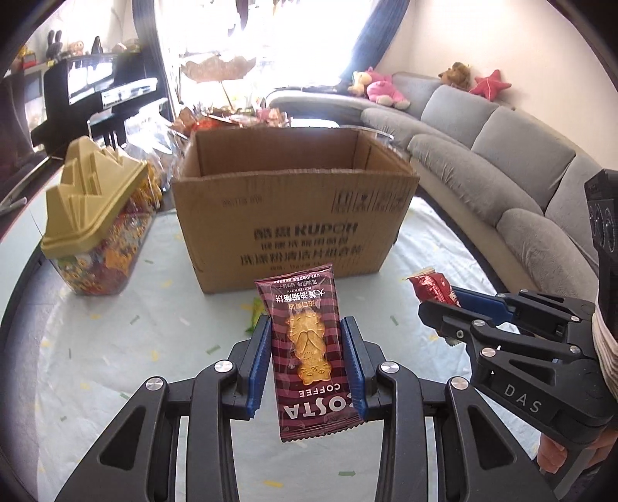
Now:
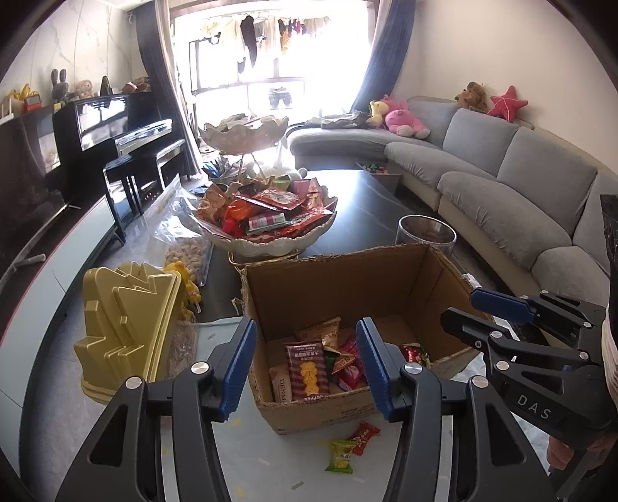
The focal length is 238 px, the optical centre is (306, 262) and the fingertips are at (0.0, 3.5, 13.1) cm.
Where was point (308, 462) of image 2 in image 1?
[229, 323]
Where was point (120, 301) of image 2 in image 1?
[94, 161]
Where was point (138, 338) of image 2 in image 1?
[100, 191]
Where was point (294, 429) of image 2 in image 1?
[216, 278]
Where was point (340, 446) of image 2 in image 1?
[262, 306]
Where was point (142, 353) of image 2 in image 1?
[99, 201]
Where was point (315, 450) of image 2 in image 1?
[237, 313]
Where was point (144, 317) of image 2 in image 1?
[109, 179]
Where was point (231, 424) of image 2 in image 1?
[161, 284]
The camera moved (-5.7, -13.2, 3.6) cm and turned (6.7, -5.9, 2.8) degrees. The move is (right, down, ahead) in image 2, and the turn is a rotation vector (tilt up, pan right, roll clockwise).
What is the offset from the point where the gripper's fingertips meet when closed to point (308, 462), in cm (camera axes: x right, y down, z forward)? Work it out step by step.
Same point in image 1: (229, 323)
Lens distortion: too large to triangulate
Depth by eye ≈ 20.1 cm
Right of the camera ≈ 0.3 cm
Down from the camera ≈ 22.8 cm
Offset = (right, down, depth) - fingertips = (0.3, 22.8, 20.1) - (0.0, 3.5, 13.1) = (0.3, 19.3, 7.0) cm
Between the fingers? no
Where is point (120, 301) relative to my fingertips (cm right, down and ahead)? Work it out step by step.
Same point in image 1: (94, 161)
Lens distortion: too large to triangulate
Depth by eye ≈ 19.1 cm
Right of the camera ≈ -19.4 cm
Down from the camera ≈ 4.1 cm
Offset = (right, down, depth) - fingertips = (-19.4, 4.1, 19.1) - (0.0, 3.5, 13.1) = (-19.4, 0.6, 6.0) cm
Between the fingers? no
